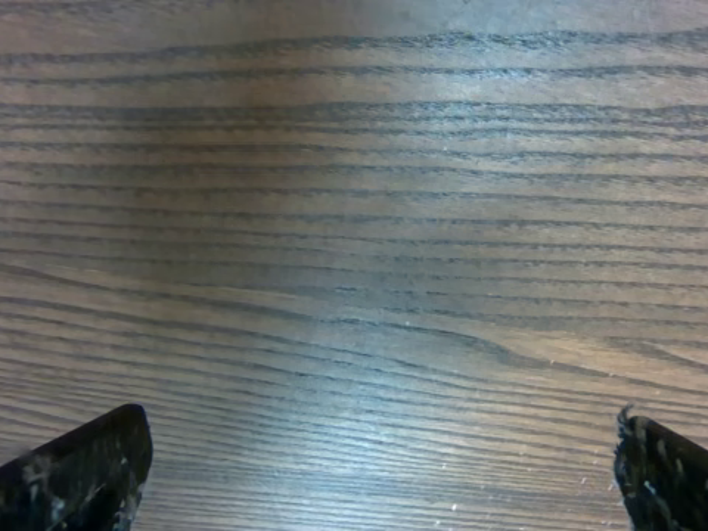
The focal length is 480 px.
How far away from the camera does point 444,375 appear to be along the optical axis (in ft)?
0.552

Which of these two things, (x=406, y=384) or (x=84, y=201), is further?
(x=406, y=384)

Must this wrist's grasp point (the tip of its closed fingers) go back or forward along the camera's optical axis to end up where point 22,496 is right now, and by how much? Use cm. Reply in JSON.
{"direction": "back", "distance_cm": 2.8}

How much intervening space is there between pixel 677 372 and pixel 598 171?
0.282 ft

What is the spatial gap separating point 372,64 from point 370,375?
101mm

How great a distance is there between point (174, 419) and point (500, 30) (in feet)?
0.541

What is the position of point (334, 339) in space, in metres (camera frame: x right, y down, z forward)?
(-0.006, 0.025, 0.163)

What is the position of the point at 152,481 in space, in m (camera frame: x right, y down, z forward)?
(-0.075, 0.081, 0.185)

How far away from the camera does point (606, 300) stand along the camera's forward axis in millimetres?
157

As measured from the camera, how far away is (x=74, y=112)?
0.138 metres

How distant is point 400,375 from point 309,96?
0.316 ft

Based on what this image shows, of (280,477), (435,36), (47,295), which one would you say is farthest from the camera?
(280,477)

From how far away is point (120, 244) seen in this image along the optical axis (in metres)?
0.152

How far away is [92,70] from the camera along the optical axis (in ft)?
0.439

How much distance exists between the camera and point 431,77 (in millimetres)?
133

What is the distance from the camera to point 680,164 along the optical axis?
140mm

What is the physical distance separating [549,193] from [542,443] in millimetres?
98

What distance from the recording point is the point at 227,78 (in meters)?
0.134

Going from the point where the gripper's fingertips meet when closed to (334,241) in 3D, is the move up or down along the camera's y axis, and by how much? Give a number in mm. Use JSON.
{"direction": "up", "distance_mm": 42}

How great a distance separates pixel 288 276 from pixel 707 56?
0.460 ft

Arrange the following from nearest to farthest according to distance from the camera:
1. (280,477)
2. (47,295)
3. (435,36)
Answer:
(435,36), (47,295), (280,477)

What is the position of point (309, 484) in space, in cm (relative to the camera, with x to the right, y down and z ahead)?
(-1.7, 8.5, 18.6)

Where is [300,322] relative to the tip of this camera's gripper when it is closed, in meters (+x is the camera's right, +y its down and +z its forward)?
(-0.024, -0.015, 0.066)

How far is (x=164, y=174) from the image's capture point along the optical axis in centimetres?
14.4

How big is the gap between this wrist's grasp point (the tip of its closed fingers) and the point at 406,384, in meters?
0.076

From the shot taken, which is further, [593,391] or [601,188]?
[593,391]
